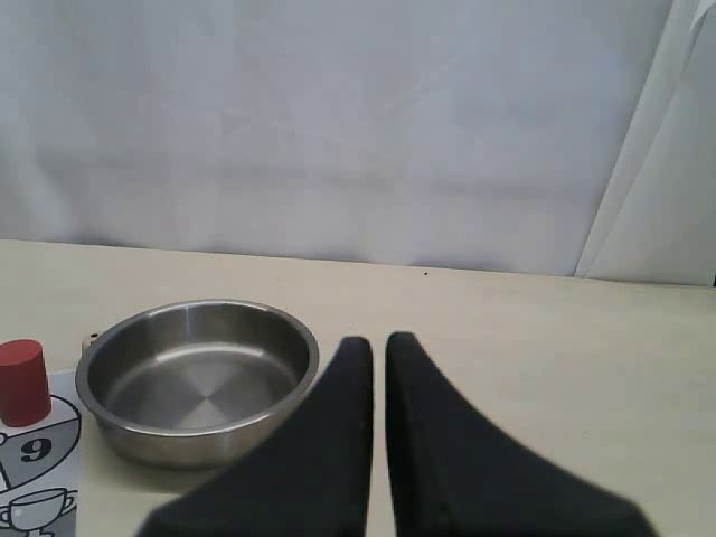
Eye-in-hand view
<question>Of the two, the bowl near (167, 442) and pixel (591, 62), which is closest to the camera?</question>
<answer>the bowl near (167, 442)</answer>
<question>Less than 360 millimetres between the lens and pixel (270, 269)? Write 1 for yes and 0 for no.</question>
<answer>0</answer>
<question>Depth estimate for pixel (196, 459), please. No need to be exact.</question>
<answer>around 0.37 metres</answer>
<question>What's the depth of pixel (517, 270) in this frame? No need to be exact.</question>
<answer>around 0.73 metres</answer>
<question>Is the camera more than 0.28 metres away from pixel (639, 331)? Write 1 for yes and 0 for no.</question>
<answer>1</answer>
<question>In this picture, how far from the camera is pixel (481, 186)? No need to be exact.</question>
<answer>around 0.67 metres</answer>
